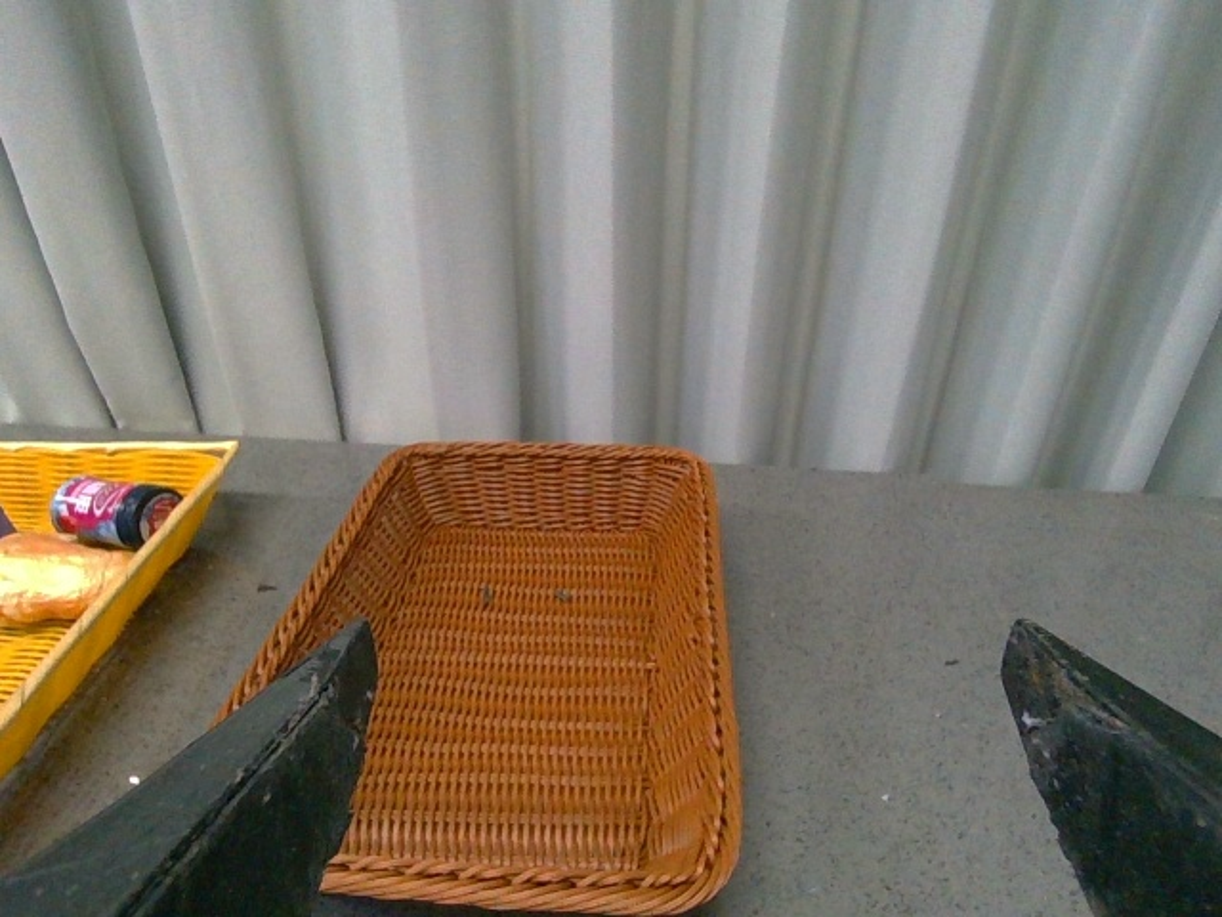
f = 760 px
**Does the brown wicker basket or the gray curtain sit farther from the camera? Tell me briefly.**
The gray curtain, I'd say.

